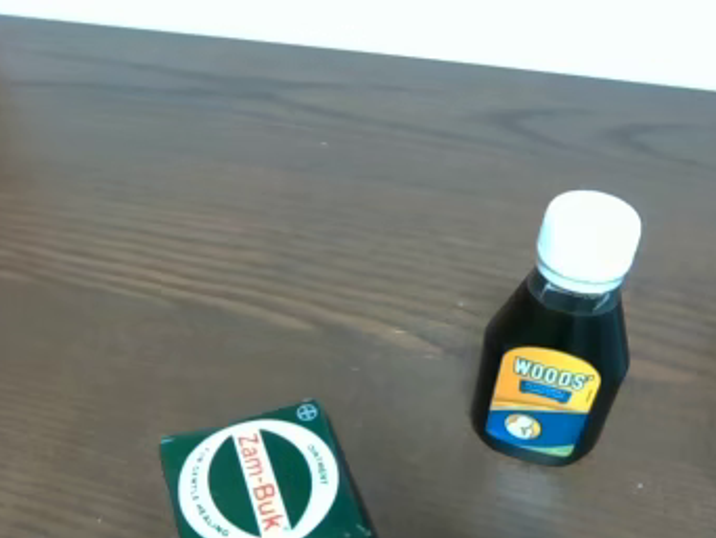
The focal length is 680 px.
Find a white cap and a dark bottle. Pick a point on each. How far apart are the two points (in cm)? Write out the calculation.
White cap: pixel (593, 222), depth ≈ 21.5 cm
Dark bottle: pixel (555, 338), depth ≈ 23.6 cm
Difference in the image plane ≈ 3.7 cm
Depth difference = 23.6 − 21.5 = 2.1 cm
Distance = √(difference in the image plane² + depth difference²) = √(3.7² + 2.1²) = 4.3 cm
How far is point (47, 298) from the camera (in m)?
0.351
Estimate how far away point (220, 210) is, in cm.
41.3
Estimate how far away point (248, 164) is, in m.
0.453
